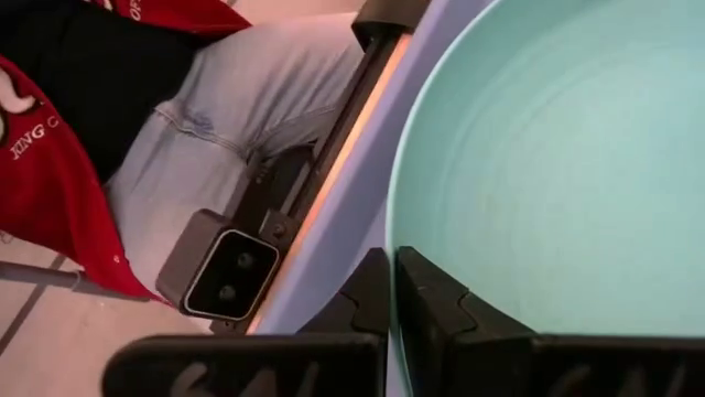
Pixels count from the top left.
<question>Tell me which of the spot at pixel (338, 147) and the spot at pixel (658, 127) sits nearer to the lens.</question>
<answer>The spot at pixel (658, 127).</answer>
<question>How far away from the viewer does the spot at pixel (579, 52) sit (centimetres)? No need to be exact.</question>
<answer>14 cm.</answer>
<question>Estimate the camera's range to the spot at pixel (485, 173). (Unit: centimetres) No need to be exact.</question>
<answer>14 cm.</answer>
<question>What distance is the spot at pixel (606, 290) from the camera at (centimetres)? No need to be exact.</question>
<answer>13 cm.</answer>
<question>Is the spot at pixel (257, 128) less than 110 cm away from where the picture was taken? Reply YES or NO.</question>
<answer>YES.</answer>
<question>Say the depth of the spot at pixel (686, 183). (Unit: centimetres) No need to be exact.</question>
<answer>13 cm.</answer>
